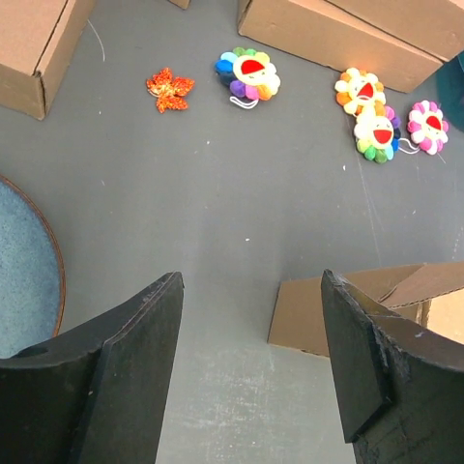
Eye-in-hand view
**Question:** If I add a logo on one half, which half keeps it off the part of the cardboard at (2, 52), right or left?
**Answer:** right

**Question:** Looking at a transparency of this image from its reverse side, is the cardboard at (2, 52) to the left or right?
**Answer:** right

